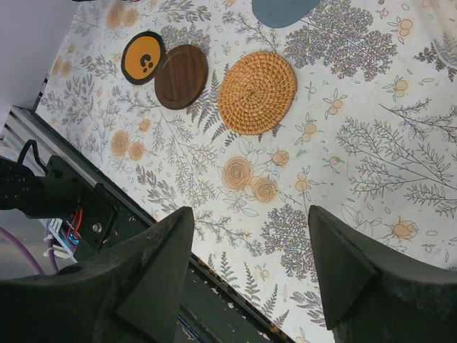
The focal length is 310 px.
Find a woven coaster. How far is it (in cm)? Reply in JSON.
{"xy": [256, 91], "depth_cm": 35.5}
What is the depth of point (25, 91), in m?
0.643
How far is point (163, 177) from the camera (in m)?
0.417
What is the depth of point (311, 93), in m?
0.330
